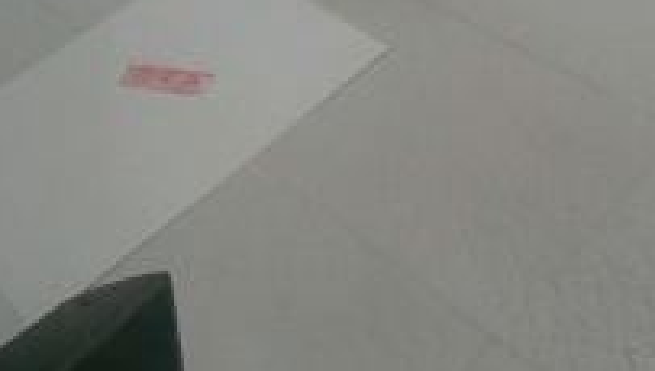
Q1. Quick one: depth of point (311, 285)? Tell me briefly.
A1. Around 20.7 cm.

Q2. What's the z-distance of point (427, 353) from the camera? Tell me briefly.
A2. 18.4 cm or so.

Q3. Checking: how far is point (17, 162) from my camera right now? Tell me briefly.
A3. Somewhere near 26.8 cm.

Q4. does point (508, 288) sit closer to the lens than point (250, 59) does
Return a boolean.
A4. True

